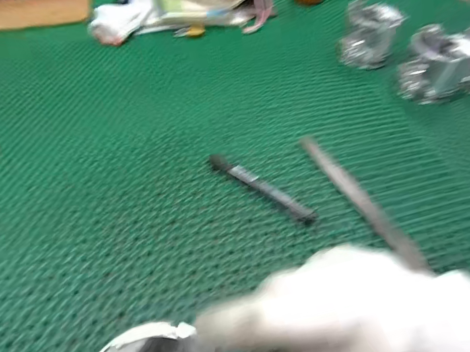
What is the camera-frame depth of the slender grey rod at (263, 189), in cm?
34.8
